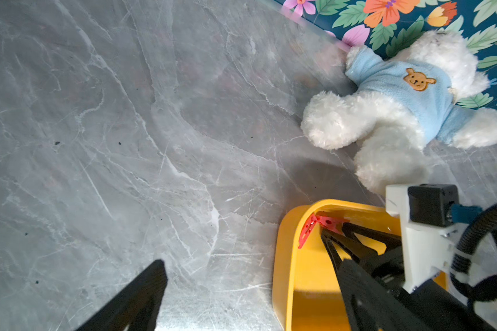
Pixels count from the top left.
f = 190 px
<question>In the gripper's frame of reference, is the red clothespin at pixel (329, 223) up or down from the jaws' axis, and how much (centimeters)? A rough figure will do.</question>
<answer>Shift 10 centimeters down.</answer>
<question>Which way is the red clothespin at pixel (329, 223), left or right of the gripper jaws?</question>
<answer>Right, I think.</answer>
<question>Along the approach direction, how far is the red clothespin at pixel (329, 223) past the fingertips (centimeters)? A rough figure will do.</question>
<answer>The red clothespin at pixel (329, 223): 14 centimeters.</answer>
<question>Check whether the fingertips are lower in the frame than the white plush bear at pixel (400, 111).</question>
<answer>Yes.</answer>
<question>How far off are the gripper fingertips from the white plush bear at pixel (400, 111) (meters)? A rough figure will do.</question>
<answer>About 0.28 meters straight-line.</answer>
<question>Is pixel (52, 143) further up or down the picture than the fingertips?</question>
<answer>Pixel (52, 143) is further up in the picture.</answer>
